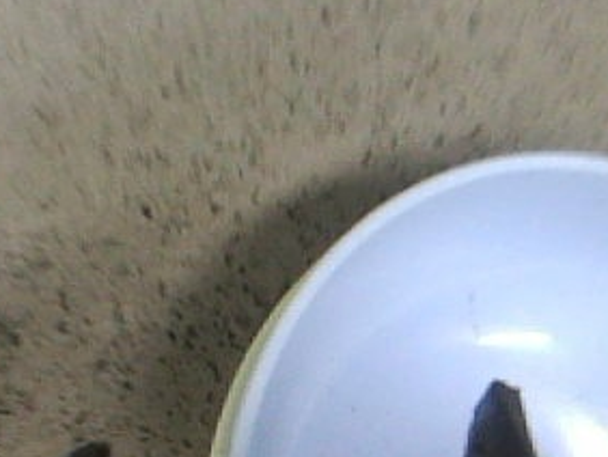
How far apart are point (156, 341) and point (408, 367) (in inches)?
2.29

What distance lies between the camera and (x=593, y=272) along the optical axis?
21.8cm

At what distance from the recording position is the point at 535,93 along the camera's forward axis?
0.902 feet

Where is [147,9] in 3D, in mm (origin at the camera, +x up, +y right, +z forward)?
(53, -38, 261)

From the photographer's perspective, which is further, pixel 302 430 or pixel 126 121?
pixel 126 121

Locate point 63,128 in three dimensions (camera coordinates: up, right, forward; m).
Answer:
(0.023, -0.056, 0.251)

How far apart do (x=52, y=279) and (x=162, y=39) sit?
0.064 m

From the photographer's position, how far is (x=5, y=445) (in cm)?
23.2

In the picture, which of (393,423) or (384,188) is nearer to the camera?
(393,423)

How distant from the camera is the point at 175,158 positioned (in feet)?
0.833

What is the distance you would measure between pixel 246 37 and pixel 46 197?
0.207 ft

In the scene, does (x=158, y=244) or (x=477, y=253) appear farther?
(x=158, y=244)

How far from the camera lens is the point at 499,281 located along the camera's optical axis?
224mm

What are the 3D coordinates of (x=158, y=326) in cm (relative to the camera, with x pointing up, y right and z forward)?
(-2.3, -3.4, 24.4)

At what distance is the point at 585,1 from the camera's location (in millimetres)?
283

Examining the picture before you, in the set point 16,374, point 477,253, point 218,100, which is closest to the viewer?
point 477,253

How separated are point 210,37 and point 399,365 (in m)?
0.094

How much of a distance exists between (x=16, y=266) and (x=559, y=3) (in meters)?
0.154

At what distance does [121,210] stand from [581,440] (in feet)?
0.398

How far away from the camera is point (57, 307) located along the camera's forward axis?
241 mm

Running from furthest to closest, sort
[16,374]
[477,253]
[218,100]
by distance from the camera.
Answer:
1. [218,100]
2. [16,374]
3. [477,253]

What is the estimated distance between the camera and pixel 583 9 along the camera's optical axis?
282 mm

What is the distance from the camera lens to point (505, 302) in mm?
230
